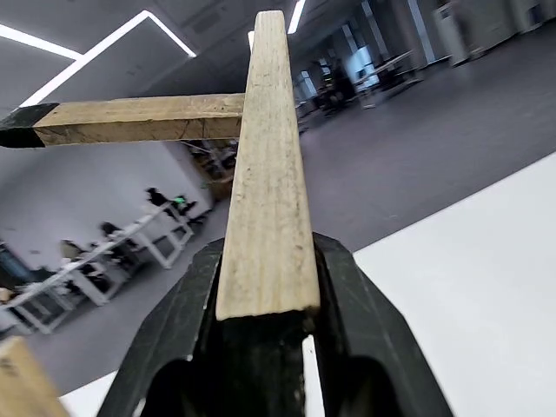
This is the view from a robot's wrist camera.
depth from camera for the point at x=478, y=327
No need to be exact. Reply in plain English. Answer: The camera's distance to the point at x=478, y=327 comes out to 26 cm.
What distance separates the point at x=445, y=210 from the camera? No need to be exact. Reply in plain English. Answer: From where the picture was taken, the point at x=445, y=210 is about 43 cm away.
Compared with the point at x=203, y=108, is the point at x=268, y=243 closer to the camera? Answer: yes
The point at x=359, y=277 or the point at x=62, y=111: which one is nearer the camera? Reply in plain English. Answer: Checking the point at x=359, y=277 against the point at x=62, y=111, the one with less depth is the point at x=359, y=277.
